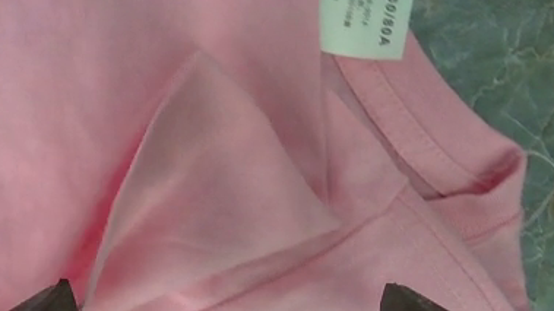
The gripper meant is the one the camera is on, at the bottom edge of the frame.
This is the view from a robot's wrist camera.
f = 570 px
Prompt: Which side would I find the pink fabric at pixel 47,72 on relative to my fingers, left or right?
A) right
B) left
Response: B

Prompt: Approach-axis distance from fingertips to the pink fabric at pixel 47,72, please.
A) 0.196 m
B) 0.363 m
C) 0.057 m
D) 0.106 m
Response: C

